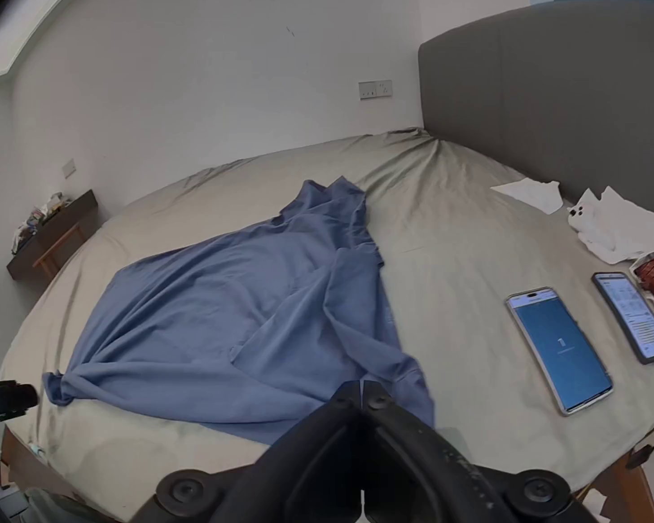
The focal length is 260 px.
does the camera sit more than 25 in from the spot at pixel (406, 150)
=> Yes.
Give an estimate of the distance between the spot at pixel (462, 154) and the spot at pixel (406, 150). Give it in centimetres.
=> 21
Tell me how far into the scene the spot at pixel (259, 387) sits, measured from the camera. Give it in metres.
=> 0.22
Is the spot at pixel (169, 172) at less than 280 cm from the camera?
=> Yes.
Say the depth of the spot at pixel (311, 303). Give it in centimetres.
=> 28
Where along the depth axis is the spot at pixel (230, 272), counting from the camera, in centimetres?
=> 42
